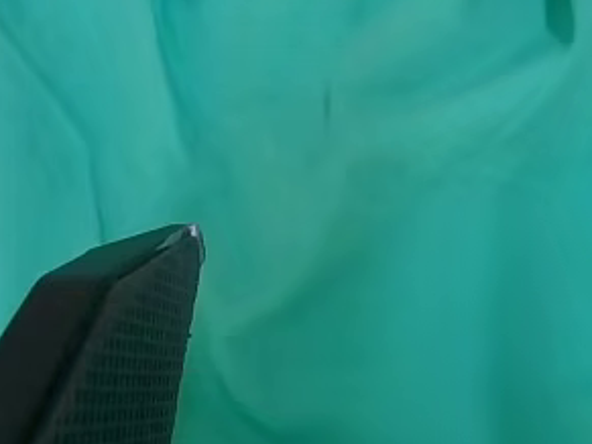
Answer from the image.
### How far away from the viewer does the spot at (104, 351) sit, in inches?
3.0 in

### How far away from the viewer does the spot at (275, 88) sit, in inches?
8.4 in

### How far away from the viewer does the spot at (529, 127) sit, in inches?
7.5 in

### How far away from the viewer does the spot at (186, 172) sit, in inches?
8.2 in

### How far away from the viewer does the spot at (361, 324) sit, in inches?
6.9 in

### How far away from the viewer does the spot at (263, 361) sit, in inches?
6.9 in

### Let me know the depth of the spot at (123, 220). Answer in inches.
8.1 in

